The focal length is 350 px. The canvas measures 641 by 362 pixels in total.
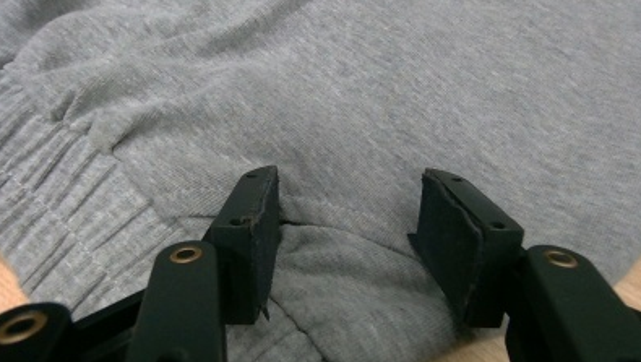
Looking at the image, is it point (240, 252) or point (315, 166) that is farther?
point (315, 166)

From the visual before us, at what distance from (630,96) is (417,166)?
0.295 ft

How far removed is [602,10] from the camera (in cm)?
15.8

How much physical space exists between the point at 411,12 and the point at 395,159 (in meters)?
0.081

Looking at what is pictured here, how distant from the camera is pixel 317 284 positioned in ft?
0.346

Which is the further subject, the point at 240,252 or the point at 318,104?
the point at 318,104

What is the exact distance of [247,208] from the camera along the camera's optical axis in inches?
3.14

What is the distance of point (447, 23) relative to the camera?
0.527 feet

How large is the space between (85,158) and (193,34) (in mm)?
72

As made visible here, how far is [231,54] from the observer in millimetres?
161

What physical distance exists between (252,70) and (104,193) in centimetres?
7.5

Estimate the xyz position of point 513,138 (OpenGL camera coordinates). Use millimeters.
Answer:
(72, 16, -131)

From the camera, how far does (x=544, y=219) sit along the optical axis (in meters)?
0.117

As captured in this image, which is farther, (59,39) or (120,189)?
(59,39)

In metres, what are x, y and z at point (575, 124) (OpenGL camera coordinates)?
(0.097, 0.022, -0.134)

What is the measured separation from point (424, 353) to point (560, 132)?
0.098 meters

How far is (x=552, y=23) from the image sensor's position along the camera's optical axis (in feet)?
0.508

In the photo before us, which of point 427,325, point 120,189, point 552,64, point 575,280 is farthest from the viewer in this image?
point 552,64

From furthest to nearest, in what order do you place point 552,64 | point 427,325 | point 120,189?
point 552,64
point 120,189
point 427,325

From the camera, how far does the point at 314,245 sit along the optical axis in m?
0.113

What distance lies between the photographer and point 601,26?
15.2 cm

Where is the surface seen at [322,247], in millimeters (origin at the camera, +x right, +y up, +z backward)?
(1, -21, -112)

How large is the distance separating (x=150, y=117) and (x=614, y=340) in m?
0.152
